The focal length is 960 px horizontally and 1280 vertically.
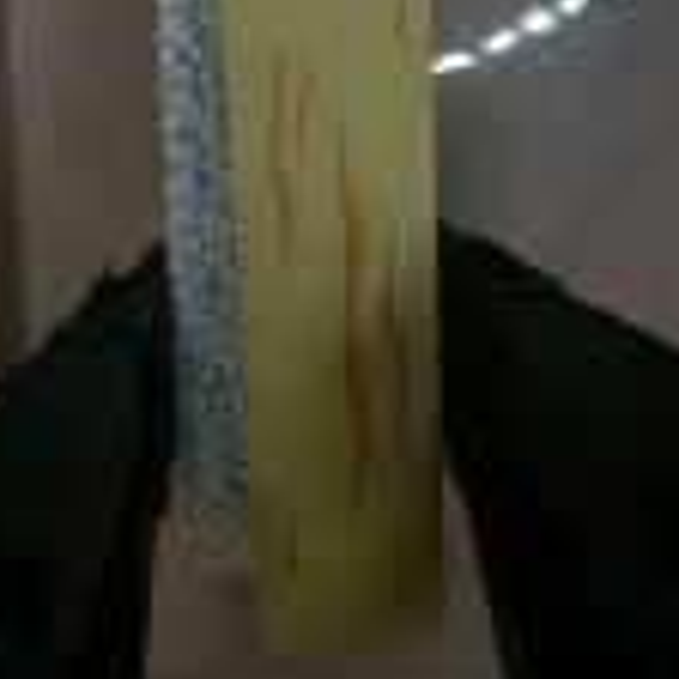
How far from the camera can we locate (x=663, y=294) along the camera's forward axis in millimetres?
192

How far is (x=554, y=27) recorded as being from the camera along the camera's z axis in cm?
18.0

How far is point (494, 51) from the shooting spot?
0.592 feet

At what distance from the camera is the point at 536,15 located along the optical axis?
179 millimetres

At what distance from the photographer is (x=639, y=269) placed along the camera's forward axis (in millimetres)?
191

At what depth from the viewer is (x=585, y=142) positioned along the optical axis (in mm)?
185

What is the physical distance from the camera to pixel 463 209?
188 mm

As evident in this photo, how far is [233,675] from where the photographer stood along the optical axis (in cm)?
21.1

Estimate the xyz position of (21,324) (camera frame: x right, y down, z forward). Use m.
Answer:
(-0.064, -0.002, 0.189)

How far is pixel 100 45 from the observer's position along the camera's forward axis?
177 mm
